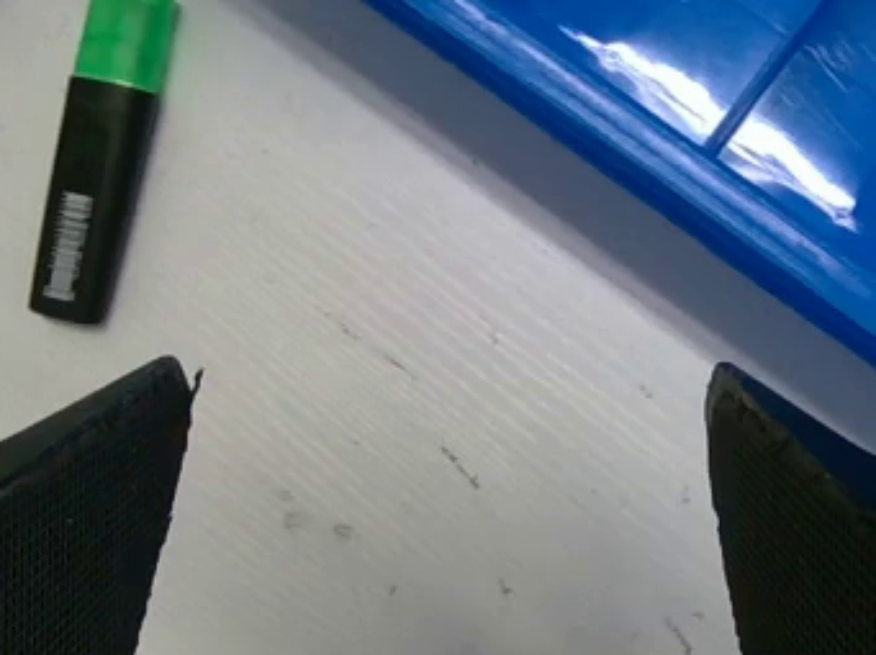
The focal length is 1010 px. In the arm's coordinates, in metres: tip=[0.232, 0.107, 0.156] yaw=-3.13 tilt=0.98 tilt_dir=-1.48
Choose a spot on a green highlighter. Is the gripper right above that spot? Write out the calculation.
Green highlighter: pixel (96, 150)
Where the gripper would land: (527, 372)
Offset right in the image ≈ -0.128 m
Offset up in the image ≈ 0.065 m
Image right, in the arm's axes = (cos(yaw), sin(yaw)) = (cos(-3.13), sin(-3.13)) = (-1.000, -0.012)
Image up, in the arm's axes = (-sin(yaw), cos(yaw)) = (0.012, -1.000)
Move = offset right × image right + offset up × image up = -0.128 × (-1.000, -0.012) + 0.065 × (0.012, -1.000) = (0.129, -0.063) m
Goal = tip + move = (0.232, 0.107) + (0.129, -0.063) = (0.361, 0.044) m
Distance to move = √(0.129² + (-0.063)²) = 0.144 m
Lined up (within 0.02 m)? 0.144 ≥ 0.02, so no
